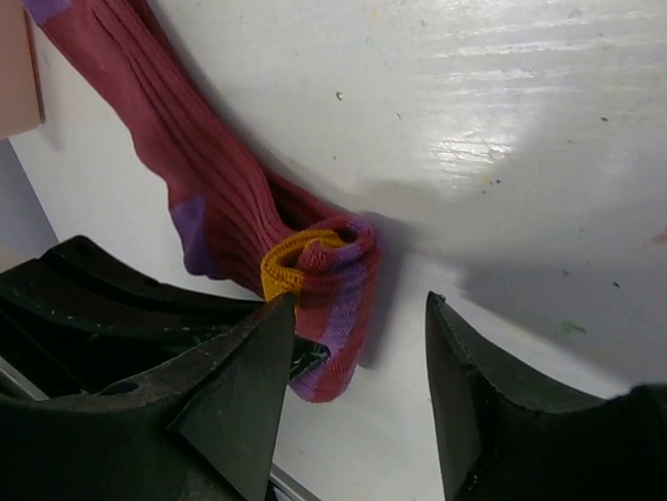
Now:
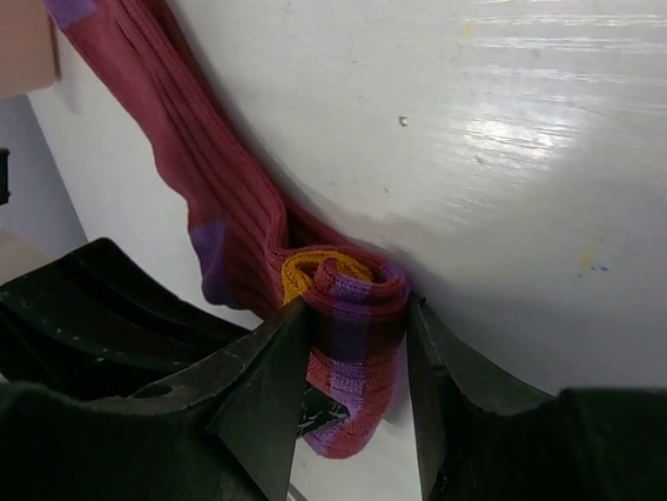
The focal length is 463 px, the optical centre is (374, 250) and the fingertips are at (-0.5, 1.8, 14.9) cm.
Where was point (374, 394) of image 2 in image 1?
[355, 332]
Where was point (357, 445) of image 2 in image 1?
[341, 383]
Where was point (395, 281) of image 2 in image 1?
[366, 235]
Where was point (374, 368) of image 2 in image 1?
[356, 314]
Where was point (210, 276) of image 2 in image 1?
[191, 250]
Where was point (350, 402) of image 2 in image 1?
[333, 343]
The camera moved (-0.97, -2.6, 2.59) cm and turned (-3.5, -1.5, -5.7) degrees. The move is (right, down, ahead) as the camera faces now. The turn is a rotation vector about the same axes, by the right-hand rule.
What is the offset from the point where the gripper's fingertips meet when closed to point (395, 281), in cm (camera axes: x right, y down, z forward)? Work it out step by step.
In image 1: (366, 235)
Lens distortion: small
Without the rotation = (366, 235) rotated by (3.5, 1.5, 5.7) degrees = (381, 207)
Parallax in y = 207 - 281 = -74 px
Pixels from centre = 207 - 250 = -43 px
Depth = (focal length * move down - pixels from centre * move ahead) / parallax = (463 * (-2.6) - (-43) * 2.59) / (-74) = (-1203.8 - (-111.37)) / (-74) = -1092.43 / (-74) = 14.8 cm
Right of the camera = (x - centre x) * depth / focal length = (395 - 374) * 14.8 / 463 = 0.7 cm
Down from the camera = (y - centre y) * depth / focal length = (281 - 250) * 14.8 / 463 = 1.0 cm
From the fingertips = (right, down, depth) - fingertips = (0.7, 1.0, 14.8) - (-0.5, 1.8, 14.9) = (1.2, -0.8, -0.1) cm
Between the fingers? maybe
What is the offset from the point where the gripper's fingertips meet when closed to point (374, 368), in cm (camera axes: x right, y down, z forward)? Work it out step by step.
In image 1: (356, 314)
Lens distortion: small
Without the rotation = (356, 314) rotated by (3.5, 1.5, 5.7) degrees = (363, 284)
Parallax in y = 284 - 368 = -84 px
Pixels from centre = 284 - 250 = 34 px
Depth = (focal length * move down - pixels from centre * move ahead) / parallax = (463 * (-2.6) - 34 * 2.59) / (-84) = (-1203.8 - 88.06) / (-84) = -1291.86 / (-84) = 15.4 cm
Right of the camera = (x - centre x) * depth / focal length = (374 - 374) * 15.4 / 463 = 0.0 cm
Down from the camera = (y - centre y) * depth / focal length = (368 - 250) * 15.4 / 463 = 3.9 cm
From the fingertips = (right, down, depth) - fingertips = (0.0, 3.9, 15.4) - (-0.5, 1.8, 14.9) = (0.5, 2.1, 0.5) cm
Between the fingers? maybe
